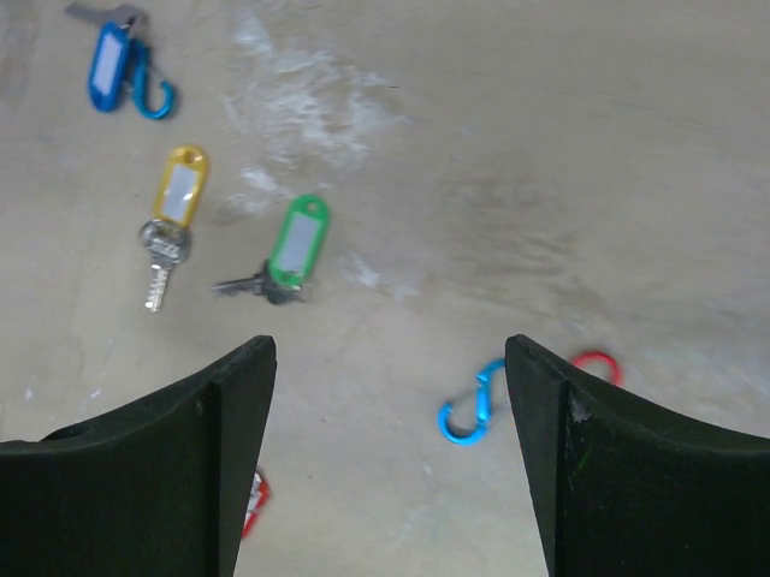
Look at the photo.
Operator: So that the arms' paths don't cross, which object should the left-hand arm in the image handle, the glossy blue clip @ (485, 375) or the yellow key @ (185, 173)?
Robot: the yellow key
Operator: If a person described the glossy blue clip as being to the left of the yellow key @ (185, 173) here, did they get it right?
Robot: no
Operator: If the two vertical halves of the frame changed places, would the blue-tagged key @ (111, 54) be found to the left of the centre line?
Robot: no
